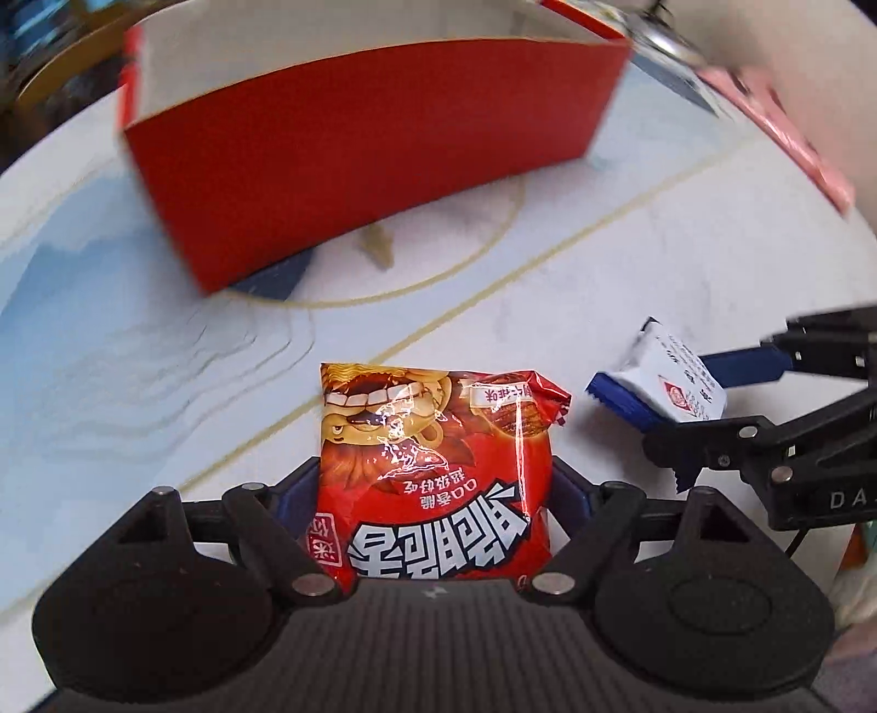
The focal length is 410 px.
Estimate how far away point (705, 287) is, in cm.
22.9
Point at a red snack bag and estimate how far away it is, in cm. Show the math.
Position in the image: (433, 467)
Endpoints: (320, 475), (550, 484)
Span in pixels = √((550 − 320)² + (484 − 475)²) = 230 px
Physical span ≈ 7.7 cm
Distance = focal length × physical span / span in pixels = 410 × 7.7 / 230 = 13.7 cm
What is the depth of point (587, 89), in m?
0.204
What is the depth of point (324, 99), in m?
0.138
